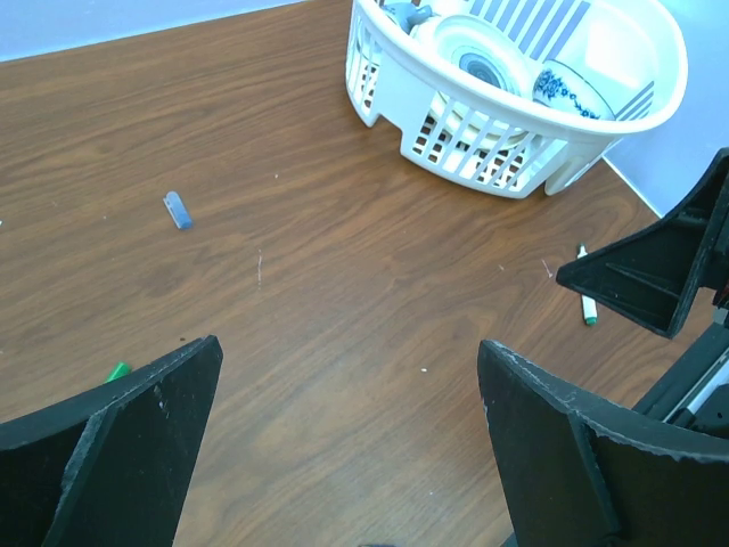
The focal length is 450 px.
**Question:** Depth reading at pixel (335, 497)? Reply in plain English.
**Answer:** The z-distance from the camera to pixel (335, 497) is 37.3 centimetres.

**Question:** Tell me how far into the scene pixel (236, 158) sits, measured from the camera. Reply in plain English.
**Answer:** Measured from the camera, pixel (236, 158) is 50.3 centimetres away.

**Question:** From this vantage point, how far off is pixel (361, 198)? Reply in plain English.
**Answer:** Measured from the camera, pixel (361, 198) is 51.8 centimetres away.

